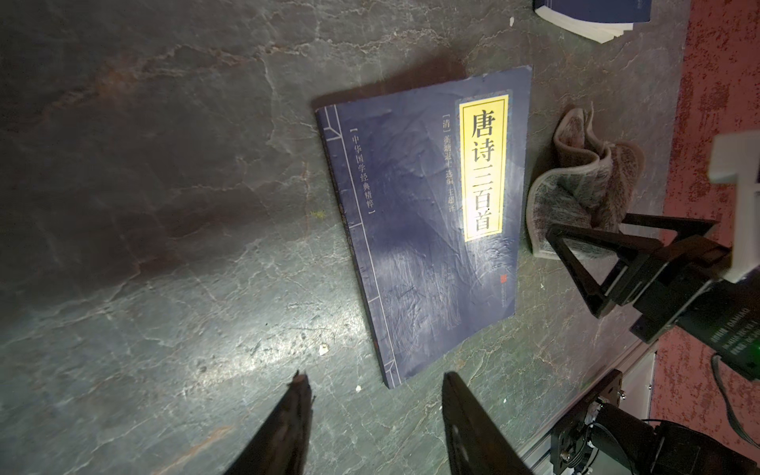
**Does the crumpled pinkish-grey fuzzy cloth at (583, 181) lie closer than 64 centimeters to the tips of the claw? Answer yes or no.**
yes

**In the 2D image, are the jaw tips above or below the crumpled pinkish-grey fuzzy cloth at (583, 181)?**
below

